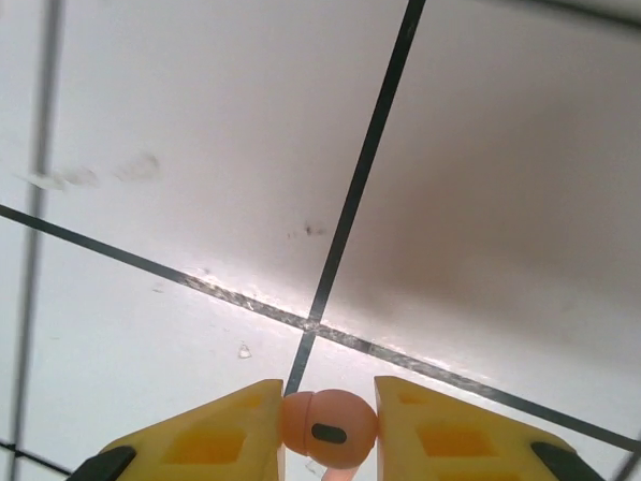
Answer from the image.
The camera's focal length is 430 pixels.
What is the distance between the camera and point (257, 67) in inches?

Around 4.5 inches.

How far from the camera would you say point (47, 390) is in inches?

Around 6.3 inches.

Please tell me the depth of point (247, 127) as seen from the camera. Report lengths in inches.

Around 4.7 inches.

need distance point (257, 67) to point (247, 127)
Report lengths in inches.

Around 0.6 inches.

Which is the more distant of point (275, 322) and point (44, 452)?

Point (44, 452).

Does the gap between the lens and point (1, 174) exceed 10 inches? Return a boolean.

False

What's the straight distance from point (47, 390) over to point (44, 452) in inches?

Around 1.2 inches.

